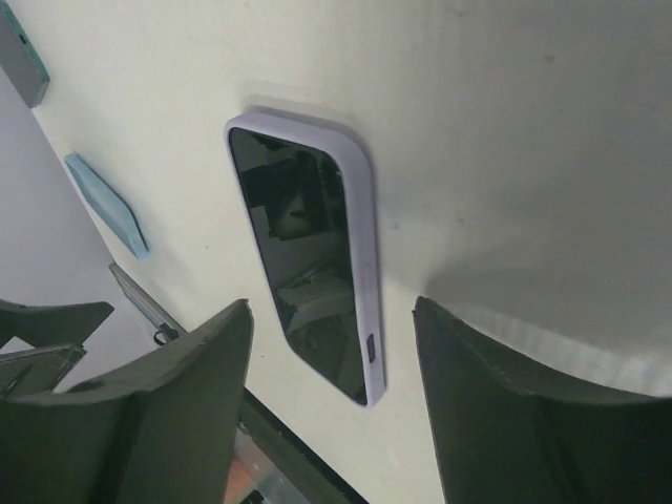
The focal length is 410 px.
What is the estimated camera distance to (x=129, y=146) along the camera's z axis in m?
0.316

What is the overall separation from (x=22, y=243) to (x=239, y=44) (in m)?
0.690

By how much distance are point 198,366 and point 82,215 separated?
745 mm

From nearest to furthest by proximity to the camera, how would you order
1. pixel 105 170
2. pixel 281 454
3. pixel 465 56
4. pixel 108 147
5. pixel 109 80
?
pixel 465 56 → pixel 109 80 → pixel 108 147 → pixel 105 170 → pixel 281 454

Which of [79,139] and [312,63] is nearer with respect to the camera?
[312,63]

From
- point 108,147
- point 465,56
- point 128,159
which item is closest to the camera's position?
point 465,56

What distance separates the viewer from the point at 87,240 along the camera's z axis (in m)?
0.726

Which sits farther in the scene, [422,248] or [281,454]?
[281,454]

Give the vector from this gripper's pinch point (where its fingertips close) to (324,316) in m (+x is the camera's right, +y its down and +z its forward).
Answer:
(-0.005, 0.011, 0.049)

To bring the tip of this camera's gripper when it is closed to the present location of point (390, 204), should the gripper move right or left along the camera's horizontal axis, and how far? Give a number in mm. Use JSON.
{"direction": "right", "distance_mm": 20}

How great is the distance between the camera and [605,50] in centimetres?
7.7

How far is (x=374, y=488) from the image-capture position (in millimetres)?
321

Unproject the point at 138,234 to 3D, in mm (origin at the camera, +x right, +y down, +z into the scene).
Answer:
(-212, -24, 435)

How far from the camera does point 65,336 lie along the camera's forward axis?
39.7cm

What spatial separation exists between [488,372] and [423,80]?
0.075 m

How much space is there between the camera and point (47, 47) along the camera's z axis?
33.7 cm

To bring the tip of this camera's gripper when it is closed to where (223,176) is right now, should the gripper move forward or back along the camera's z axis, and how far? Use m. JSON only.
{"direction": "forward", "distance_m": 0.076}

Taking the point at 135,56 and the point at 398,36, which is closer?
the point at 398,36

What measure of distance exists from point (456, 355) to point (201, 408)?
0.061 metres

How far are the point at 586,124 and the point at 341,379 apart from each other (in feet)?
0.577

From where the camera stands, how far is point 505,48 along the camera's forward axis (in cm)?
9.0

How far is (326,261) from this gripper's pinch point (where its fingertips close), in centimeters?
2.8

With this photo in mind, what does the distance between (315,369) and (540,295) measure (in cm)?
15.6

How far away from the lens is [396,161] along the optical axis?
130mm

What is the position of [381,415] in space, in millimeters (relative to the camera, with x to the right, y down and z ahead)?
(26, 92, 238)

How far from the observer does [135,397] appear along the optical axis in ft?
0.211

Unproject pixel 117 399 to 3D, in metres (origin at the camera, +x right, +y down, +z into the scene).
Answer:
(-0.033, 0.021, 0.061)
